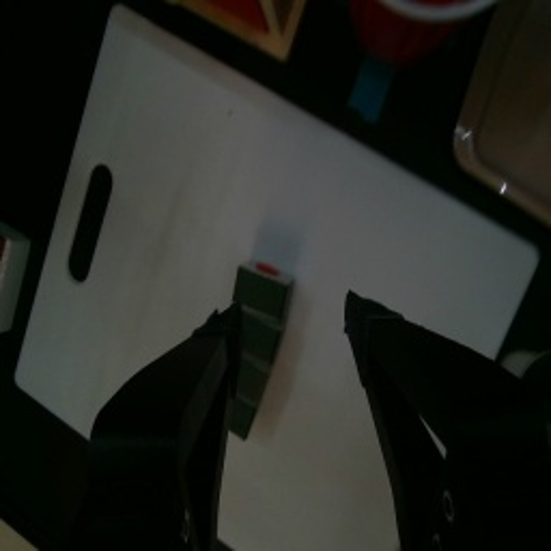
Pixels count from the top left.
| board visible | yes |
